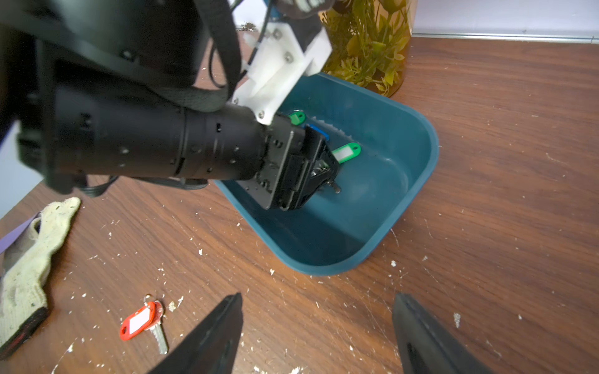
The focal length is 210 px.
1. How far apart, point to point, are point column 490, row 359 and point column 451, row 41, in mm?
383 mm.
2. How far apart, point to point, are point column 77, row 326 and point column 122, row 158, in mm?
292 mm.
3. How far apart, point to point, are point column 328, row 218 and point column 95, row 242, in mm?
352 mm.
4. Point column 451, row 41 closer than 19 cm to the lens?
Nope.
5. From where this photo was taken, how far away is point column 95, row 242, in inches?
12.3 in.
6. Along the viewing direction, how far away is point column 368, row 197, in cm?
23.4 cm.
